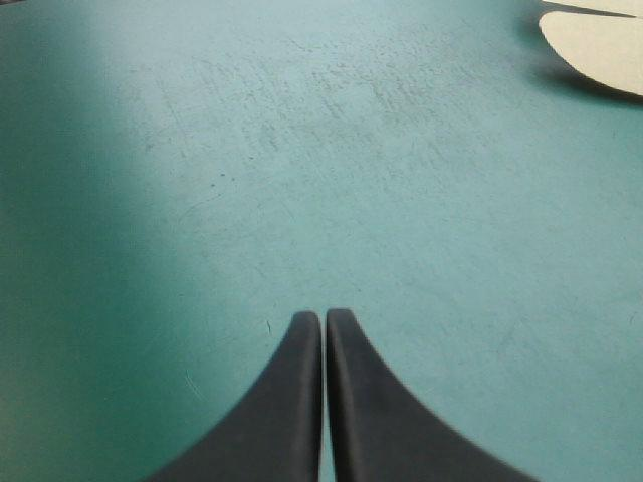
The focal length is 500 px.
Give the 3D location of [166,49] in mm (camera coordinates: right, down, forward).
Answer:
(-165, -182, 544)

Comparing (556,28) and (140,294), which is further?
(556,28)

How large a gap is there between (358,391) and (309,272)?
260 millimetres

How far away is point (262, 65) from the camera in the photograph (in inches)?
20.52

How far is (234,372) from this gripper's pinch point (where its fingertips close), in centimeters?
19.0

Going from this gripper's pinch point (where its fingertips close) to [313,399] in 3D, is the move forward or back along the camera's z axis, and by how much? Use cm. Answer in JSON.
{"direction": "back", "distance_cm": 3.5}

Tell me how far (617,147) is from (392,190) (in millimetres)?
200

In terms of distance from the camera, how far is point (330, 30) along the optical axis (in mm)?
569

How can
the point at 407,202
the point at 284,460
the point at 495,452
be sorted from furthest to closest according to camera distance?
the point at 407,202, the point at 495,452, the point at 284,460

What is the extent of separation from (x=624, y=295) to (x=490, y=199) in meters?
0.110

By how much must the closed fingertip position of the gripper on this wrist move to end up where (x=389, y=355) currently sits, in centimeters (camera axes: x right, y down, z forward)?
(4.1, 5.2, 17.9)

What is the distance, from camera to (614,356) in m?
0.298

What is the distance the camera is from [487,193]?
0.390 meters

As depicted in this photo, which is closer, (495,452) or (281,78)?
(495,452)

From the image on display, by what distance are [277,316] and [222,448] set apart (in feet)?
0.835

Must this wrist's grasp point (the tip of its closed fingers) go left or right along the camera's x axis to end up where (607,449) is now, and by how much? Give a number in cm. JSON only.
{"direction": "right", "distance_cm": 15.1}

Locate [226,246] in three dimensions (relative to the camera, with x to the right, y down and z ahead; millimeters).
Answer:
(-66, 22, 357)

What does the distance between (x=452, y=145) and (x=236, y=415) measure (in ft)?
1.276

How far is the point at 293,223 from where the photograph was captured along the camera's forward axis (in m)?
0.371

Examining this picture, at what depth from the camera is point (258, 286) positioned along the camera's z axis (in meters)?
0.333

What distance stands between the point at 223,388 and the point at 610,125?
0.393 m

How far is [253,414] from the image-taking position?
0.075 meters

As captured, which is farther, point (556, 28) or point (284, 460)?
point (556, 28)

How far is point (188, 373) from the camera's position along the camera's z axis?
292mm

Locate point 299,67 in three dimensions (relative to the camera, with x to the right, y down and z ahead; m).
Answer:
(-0.019, -0.155, 0.517)

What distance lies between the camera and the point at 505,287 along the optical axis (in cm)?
33.1

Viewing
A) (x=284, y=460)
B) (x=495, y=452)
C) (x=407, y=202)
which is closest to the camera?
(x=284, y=460)
